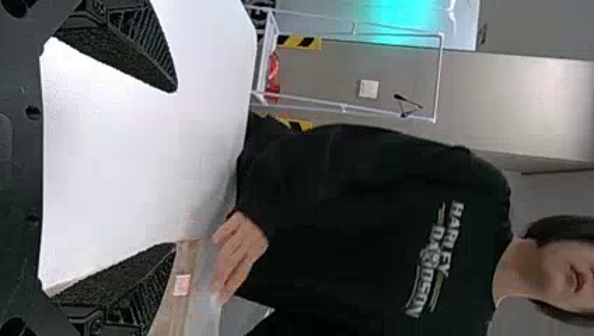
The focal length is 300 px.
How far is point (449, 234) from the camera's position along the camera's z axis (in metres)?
0.54

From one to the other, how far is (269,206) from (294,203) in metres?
0.05

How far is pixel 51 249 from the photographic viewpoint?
23.4 cm

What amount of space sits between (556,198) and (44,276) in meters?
3.02

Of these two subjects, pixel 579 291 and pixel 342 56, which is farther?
pixel 342 56

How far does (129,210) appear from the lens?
12.47 inches

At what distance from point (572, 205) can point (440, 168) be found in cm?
235.9

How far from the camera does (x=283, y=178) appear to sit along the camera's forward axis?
21.87 inches

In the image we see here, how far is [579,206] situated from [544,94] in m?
0.83

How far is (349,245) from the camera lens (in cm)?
56.6

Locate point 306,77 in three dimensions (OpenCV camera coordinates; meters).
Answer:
(0.065, -0.649, 2.210)

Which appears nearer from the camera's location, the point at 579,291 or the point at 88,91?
the point at 88,91

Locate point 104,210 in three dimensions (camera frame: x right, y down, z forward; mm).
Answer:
(-180, 41, 281)

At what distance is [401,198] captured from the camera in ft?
1.83

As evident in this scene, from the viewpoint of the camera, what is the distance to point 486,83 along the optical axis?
6.739 ft

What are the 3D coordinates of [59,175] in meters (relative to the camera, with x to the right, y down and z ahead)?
(-0.185, 0.007, 0.233)

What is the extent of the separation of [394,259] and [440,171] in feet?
0.59

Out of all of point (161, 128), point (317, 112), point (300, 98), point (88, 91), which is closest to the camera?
point (88, 91)

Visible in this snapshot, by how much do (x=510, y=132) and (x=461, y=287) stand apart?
1.90m

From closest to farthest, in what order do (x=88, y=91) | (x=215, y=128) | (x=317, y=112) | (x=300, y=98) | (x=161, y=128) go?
(x=88, y=91) → (x=161, y=128) → (x=215, y=128) → (x=300, y=98) → (x=317, y=112)

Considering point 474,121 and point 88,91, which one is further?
point 474,121

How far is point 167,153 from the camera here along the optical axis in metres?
0.37

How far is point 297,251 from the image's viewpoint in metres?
0.58
